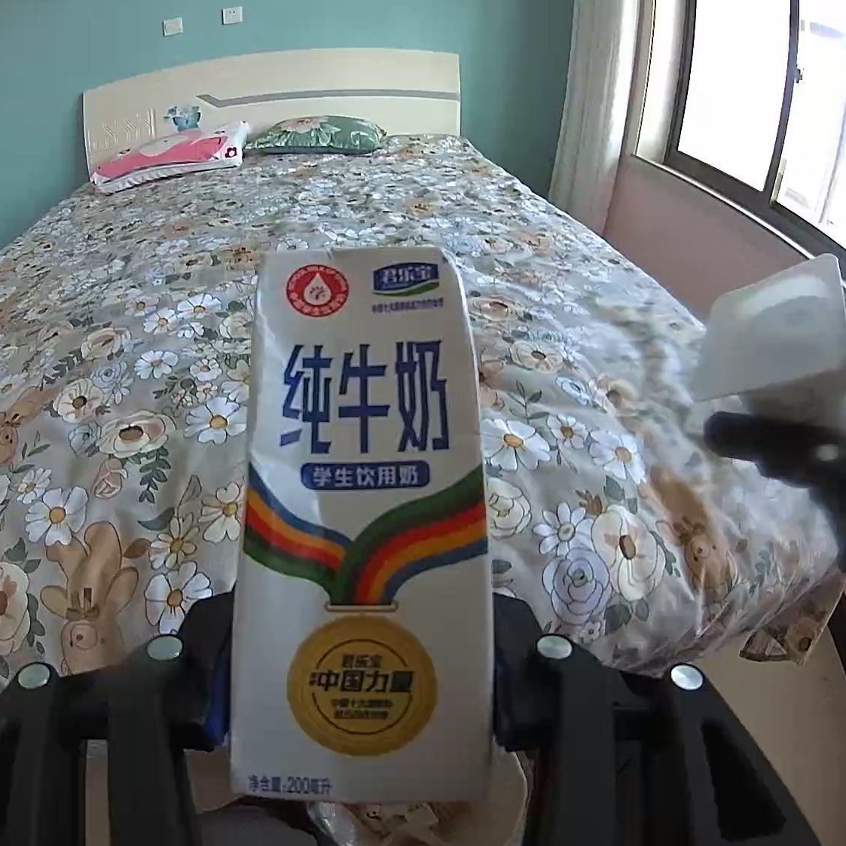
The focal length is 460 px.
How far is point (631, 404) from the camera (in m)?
0.53
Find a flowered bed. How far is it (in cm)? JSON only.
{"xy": [59, 398], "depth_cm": 52.2}
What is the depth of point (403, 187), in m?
1.20
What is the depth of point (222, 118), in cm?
162.5
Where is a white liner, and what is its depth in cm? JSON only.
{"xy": [420, 835], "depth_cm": 52.8}
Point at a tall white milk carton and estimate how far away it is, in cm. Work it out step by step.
Pixel: (364, 474)
Edge pixels: (245, 522), (486, 525)
Size in pixels = √((486 − 245)² + (525 − 522)²) = 241 px
Actual size ≈ 4.4 cm
Depth = focal length × actual size / size in pixels = 460 × 4.4 / 241 = 8.4 cm
